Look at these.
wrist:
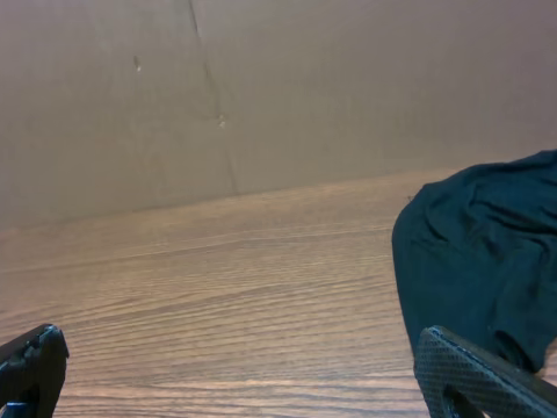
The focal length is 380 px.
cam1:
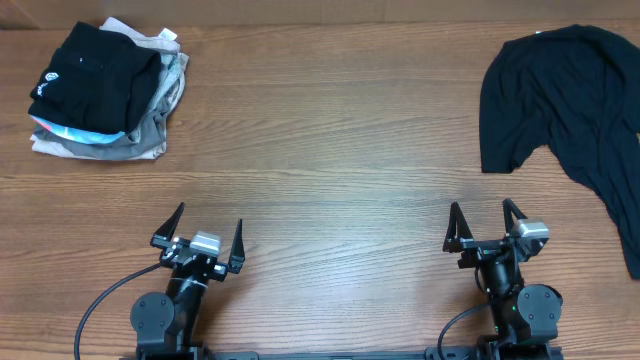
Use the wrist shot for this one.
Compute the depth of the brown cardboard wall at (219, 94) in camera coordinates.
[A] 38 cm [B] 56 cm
[B]

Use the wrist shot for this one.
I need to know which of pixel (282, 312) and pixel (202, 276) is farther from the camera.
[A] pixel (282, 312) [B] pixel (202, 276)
[B]

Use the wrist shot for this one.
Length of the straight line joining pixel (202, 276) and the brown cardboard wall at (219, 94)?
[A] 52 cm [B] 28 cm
[B]

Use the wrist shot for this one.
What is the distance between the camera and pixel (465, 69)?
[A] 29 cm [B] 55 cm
[B]

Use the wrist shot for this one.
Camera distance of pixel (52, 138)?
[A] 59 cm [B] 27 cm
[A]

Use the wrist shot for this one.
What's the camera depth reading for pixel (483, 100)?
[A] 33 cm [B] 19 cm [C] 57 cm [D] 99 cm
[C]

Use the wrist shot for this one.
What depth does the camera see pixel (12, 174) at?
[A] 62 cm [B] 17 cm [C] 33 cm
[A]

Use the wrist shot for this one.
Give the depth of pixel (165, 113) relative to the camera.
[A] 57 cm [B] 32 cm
[A]

